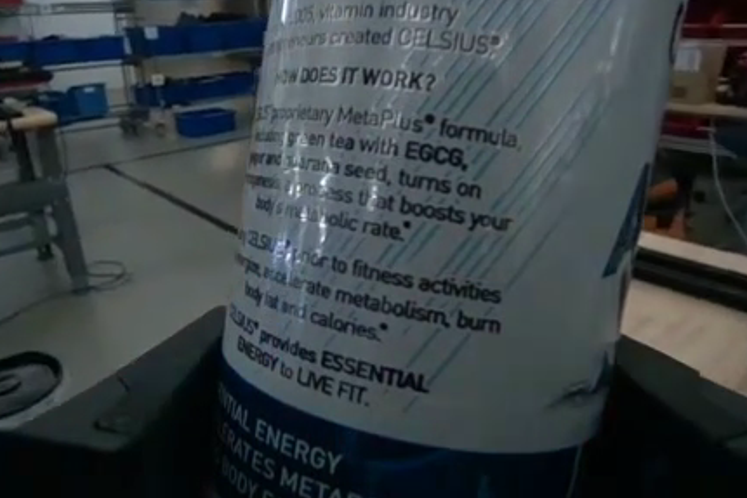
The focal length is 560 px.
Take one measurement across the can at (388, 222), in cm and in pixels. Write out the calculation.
Physical size ≈ 5.0 cm
Endpoints: (244, 202), (631, 257)
Size in pixels = √((631 - 244)² + (257 - 202)²) = 391 px
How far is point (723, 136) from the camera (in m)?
2.693
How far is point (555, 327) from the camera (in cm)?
6.4
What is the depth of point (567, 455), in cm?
6.7
